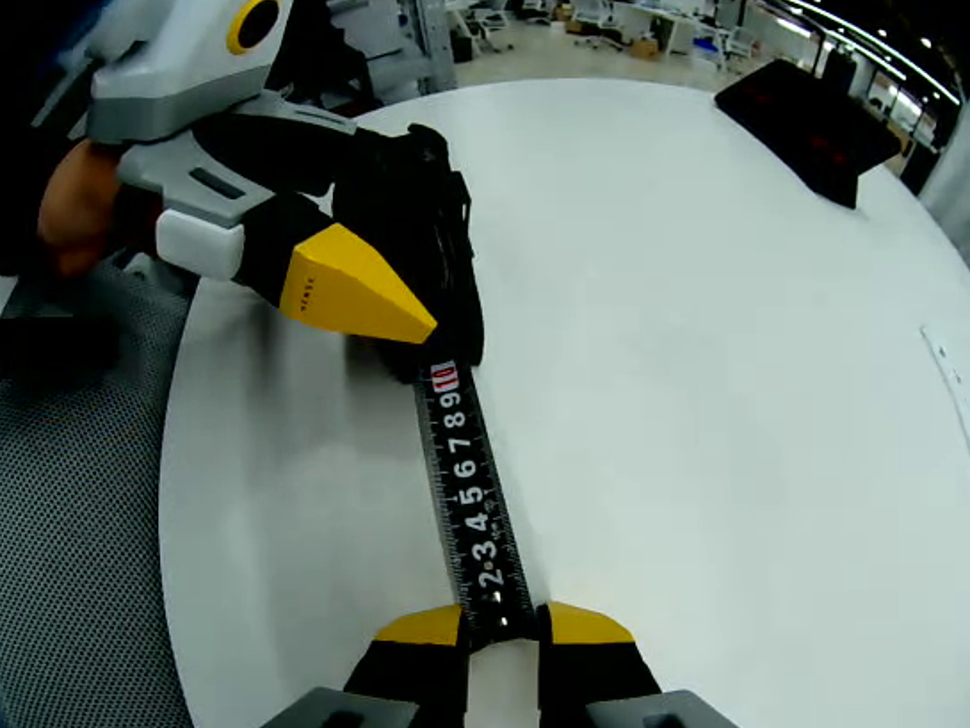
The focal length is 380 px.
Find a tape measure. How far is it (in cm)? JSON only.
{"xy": [486, 570], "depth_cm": 11.1}
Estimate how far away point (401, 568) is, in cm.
13.2
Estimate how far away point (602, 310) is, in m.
0.17
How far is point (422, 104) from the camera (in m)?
0.31
